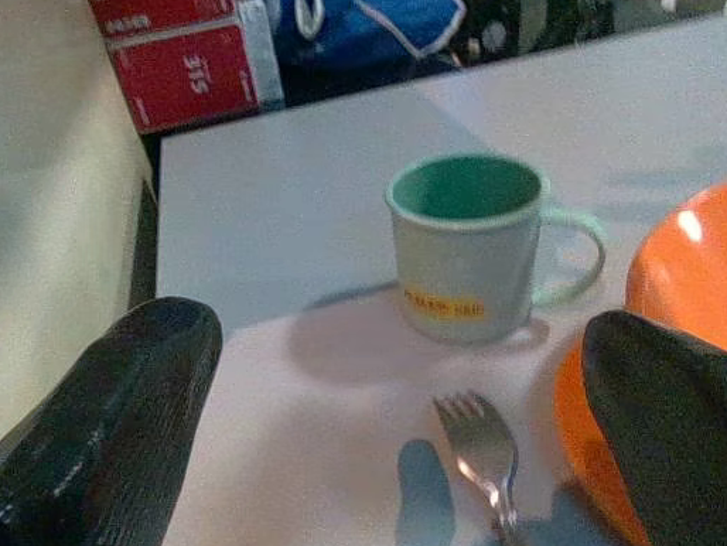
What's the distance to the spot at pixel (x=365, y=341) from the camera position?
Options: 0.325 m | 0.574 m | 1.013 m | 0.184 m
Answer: 0.325 m
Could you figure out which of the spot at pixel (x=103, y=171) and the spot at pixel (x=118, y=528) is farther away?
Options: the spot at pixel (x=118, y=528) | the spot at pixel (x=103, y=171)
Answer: the spot at pixel (x=103, y=171)
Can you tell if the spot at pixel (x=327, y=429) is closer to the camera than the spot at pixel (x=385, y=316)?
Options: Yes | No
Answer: Yes
